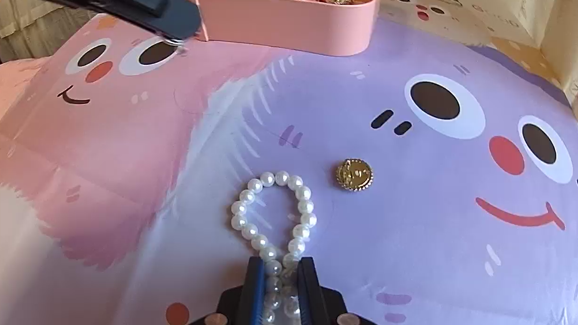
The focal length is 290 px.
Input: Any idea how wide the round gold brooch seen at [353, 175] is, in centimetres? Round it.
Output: Roughly 2 centimetres.
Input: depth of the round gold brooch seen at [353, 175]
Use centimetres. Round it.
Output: It's 15 centimetres away.
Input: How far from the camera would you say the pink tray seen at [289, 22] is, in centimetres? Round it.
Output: It's about 20 centimetres away.
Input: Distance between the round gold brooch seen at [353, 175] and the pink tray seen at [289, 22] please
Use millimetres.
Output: Somewhere around 134 millimetres.
